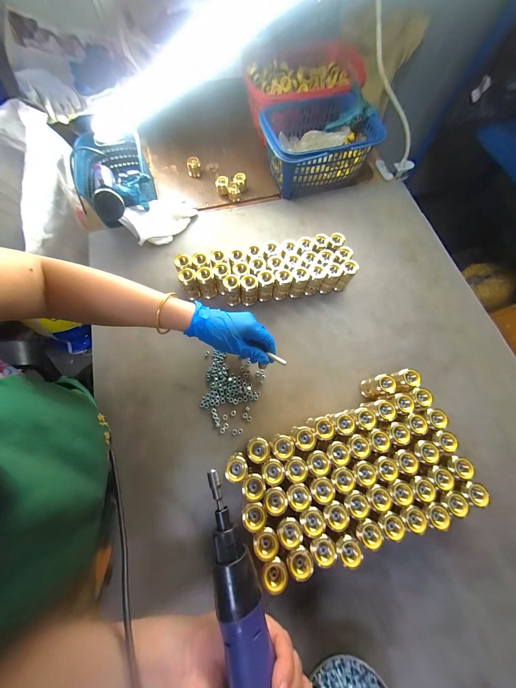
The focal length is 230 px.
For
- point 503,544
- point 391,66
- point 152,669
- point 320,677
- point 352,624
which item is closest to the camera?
point 152,669

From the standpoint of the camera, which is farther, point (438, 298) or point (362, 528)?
point (438, 298)

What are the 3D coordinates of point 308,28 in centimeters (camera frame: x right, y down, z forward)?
(11.7, -73.8, 52.7)

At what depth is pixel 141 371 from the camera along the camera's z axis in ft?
1.331

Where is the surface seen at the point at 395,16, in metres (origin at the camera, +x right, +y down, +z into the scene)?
(0.385, -0.914, 0.629)

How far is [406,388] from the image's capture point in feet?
1.181

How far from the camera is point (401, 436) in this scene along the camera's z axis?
332 millimetres

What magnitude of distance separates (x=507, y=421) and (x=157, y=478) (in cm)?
59.1

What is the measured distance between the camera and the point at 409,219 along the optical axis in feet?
1.754

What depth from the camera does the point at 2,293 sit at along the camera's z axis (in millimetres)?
240

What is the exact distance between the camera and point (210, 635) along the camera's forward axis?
0.638 feet

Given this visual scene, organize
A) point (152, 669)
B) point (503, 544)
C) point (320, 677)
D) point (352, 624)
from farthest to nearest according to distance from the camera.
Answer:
point (503, 544) > point (352, 624) > point (320, 677) > point (152, 669)

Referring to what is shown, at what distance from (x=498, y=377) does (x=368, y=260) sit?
1.079 feet

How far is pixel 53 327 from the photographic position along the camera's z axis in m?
0.844

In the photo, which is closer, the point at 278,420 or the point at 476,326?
the point at 278,420

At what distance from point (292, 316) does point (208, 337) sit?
19.8cm

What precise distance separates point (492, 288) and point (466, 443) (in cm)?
102.3

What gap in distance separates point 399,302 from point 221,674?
0.547 metres

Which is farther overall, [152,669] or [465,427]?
[465,427]

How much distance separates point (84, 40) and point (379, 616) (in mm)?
1278

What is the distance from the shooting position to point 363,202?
21.87 inches

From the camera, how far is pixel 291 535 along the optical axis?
0.942 ft

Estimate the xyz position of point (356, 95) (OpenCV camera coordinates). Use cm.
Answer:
(21.9, -55.5, 50.3)
